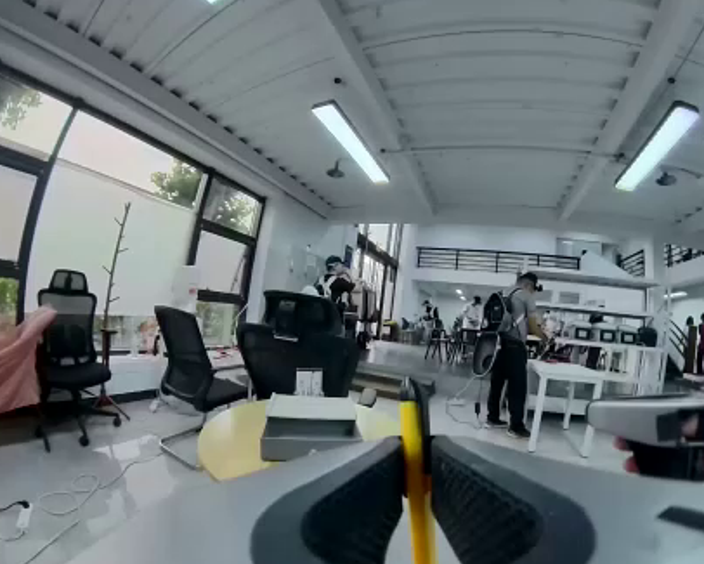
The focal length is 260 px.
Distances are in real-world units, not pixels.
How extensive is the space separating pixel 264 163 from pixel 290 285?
5.351 ft

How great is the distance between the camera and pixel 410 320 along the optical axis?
4.73m

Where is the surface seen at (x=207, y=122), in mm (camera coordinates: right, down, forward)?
(-1624, -1737, 2596)

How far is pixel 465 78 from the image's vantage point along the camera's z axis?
1.63 metres

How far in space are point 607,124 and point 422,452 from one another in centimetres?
278.8

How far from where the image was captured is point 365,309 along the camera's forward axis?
15.888 ft

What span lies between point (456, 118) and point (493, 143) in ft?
1.59

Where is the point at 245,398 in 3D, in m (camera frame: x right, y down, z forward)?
(-0.797, 0.816, 1.777)

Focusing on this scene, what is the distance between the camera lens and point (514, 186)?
9.310 ft

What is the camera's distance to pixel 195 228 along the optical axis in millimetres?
3089

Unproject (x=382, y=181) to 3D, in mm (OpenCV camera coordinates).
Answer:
(307, -1113, 2813)

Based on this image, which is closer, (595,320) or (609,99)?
(609,99)

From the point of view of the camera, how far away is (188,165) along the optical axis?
2.89 meters

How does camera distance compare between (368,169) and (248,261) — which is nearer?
(368,169)

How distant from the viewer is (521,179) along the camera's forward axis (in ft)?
8.73

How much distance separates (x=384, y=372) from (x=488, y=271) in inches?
98.32

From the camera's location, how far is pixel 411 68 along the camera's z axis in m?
1.68

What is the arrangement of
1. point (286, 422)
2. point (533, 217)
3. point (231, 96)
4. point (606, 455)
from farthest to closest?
point (533, 217), point (231, 96), point (606, 455), point (286, 422)

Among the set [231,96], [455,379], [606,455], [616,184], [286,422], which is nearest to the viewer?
[286,422]

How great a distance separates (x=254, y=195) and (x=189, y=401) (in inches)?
121.15

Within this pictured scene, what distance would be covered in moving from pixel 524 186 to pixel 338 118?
2.38 m

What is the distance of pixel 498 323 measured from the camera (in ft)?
7.04

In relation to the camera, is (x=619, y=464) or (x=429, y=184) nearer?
(x=619, y=464)
